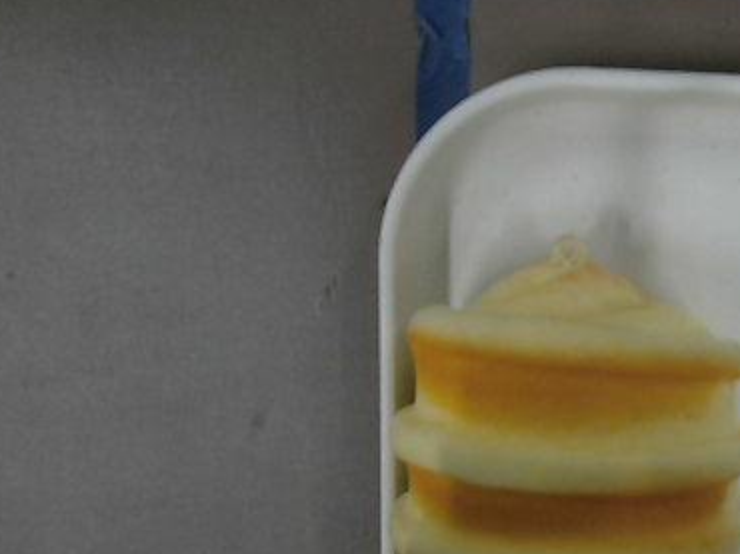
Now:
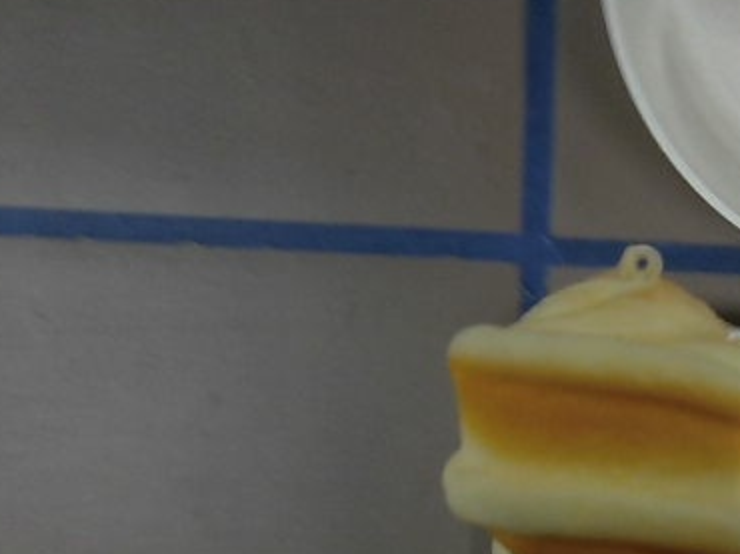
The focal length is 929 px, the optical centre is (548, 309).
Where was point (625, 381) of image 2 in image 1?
moved
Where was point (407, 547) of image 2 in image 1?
[239, 520]
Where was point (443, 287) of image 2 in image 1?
[278, 26]
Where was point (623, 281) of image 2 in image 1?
moved
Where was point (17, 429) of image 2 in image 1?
out of view
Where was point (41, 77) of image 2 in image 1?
out of view
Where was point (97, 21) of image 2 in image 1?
out of view
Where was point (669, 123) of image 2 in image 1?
out of view
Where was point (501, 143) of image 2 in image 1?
out of view
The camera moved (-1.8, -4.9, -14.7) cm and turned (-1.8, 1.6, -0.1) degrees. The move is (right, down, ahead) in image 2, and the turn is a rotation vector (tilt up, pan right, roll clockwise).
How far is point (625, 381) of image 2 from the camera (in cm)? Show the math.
In image 1: it moved, so can't triangulate
Depth by eye ≈ 12.9 cm
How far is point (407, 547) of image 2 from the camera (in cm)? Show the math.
In image 1: (239, 520)
Lens distortion: small
With the camera's turn undone = (239, 520) rotated by (1.8, -1.6, 0.1) degrees = (212, 491)
Shift in x = 212 − 407 = -195 px
Pixels from centre = 212 − 548 = -336 px
Depth = (focal length × move right − pixels from centre × move ahead) ÷ shift = (929 × (-1.8) − (-336) × (-14.7)) ÷ (-195) = (-1672.2 − 4939.2) ÷ (-195) = -6611.4 ÷ (-195) = 33.9 cm
